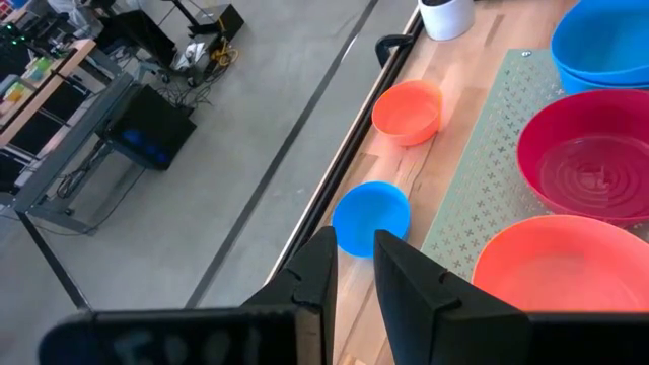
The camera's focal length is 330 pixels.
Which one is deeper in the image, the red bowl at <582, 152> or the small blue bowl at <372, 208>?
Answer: small blue bowl
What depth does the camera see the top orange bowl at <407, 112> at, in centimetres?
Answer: 59.3
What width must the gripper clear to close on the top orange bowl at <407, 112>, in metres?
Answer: 0.115
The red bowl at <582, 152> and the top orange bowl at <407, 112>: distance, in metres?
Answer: 0.331
